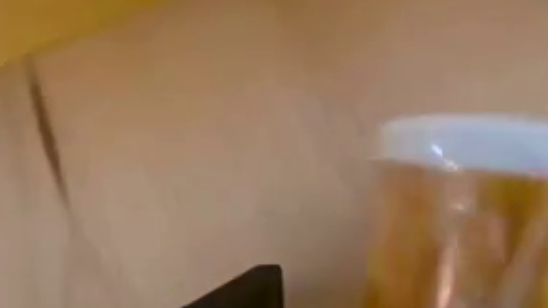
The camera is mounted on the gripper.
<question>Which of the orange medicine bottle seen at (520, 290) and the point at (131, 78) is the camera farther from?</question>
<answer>It's the point at (131, 78).</answer>
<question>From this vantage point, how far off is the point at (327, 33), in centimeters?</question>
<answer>I'd say 12.6 cm.</answer>
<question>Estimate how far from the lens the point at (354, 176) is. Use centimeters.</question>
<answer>The depth is 11.8 cm.</answer>
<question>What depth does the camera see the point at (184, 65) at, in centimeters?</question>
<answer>The depth is 13.1 cm.</answer>
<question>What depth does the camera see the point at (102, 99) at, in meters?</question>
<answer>I'd estimate 0.133 m.</answer>
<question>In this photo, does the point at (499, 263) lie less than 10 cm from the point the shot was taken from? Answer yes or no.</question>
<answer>yes</answer>
